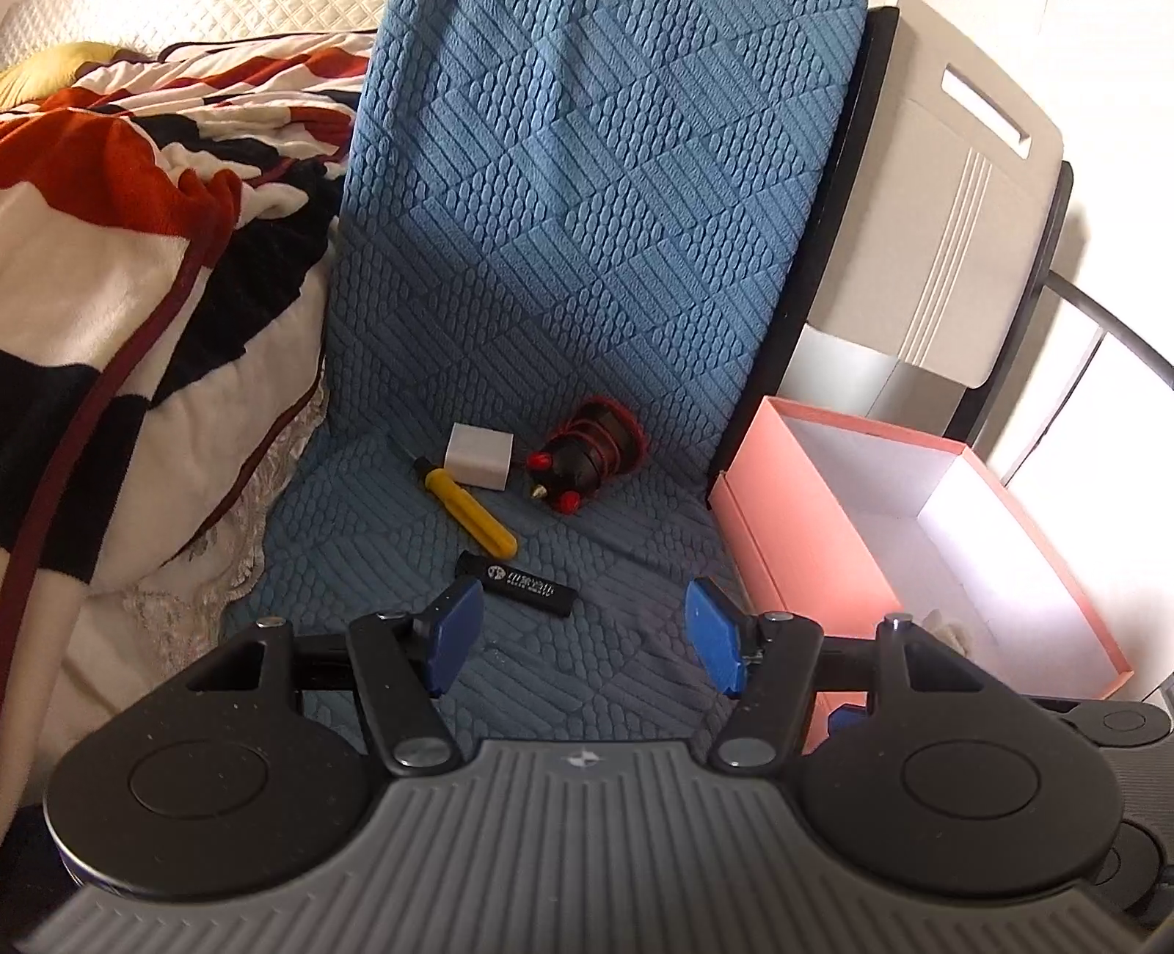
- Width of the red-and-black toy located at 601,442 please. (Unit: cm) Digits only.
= 5.7
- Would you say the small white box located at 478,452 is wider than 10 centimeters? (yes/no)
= No
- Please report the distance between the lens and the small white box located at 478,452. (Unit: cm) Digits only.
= 43.4
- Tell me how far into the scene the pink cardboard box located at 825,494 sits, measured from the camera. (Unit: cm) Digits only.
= 35.6
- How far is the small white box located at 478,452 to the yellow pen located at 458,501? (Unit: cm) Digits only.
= 5.2
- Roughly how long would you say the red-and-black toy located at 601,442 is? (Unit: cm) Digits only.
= 10.2
